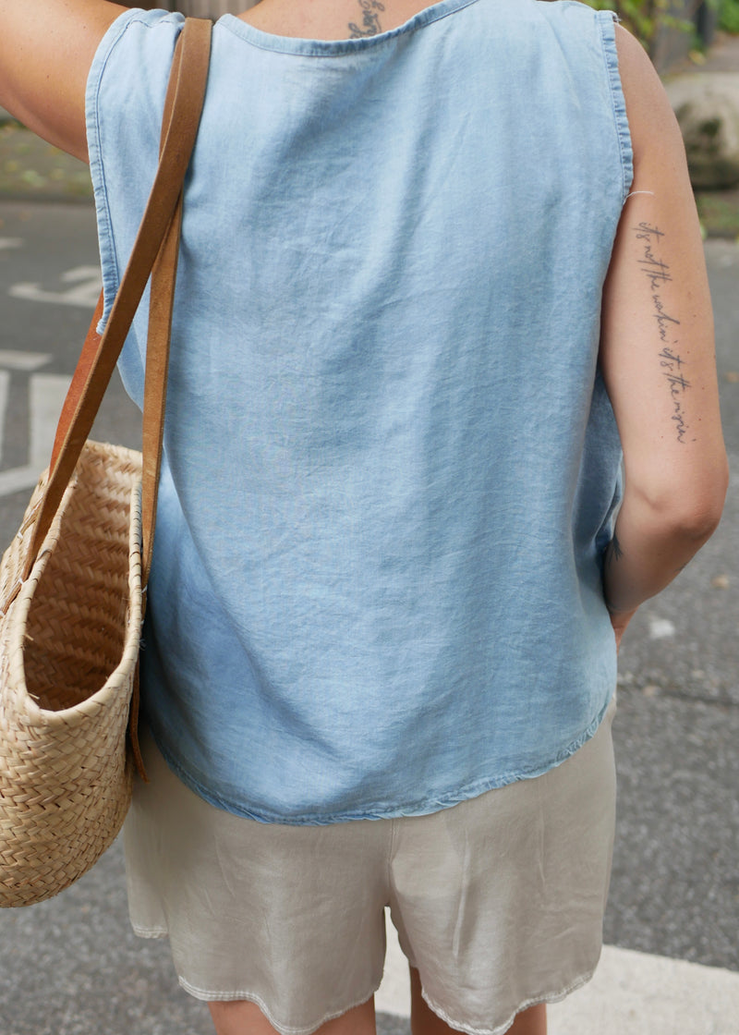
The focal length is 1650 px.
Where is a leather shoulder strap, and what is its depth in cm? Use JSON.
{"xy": [138, 267], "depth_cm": 130.0}
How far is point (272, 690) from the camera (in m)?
1.438
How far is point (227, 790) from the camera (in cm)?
149.6
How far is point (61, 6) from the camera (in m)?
1.311
